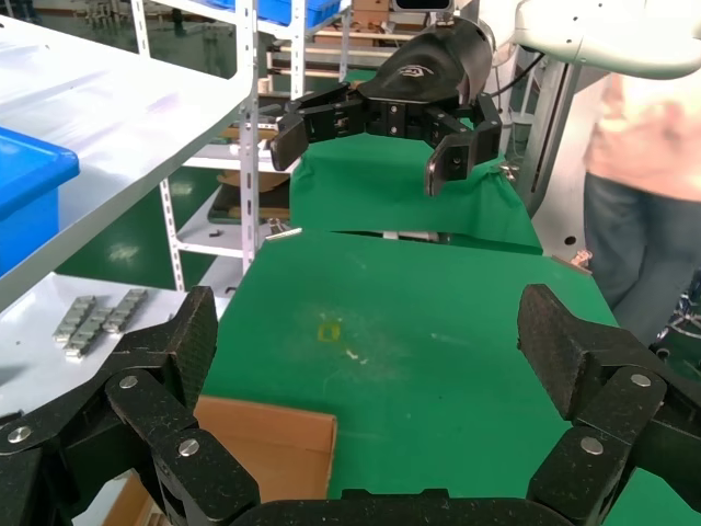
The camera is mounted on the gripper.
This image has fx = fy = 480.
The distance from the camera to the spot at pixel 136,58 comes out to 0.708 metres.
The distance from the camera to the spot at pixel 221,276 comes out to 2.050 metres.
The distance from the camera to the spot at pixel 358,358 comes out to 0.652 metres.
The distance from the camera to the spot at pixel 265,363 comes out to 0.632 metres.
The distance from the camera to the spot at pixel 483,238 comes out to 1.403 metres.
